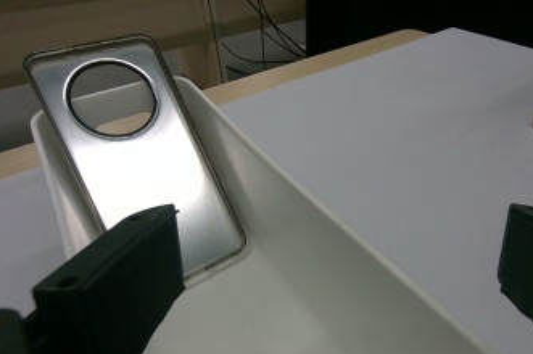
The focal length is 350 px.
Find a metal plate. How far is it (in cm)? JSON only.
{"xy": [142, 169], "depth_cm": 22.9}
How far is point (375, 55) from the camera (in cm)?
54.3
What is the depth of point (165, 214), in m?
0.085
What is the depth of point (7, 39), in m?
1.215
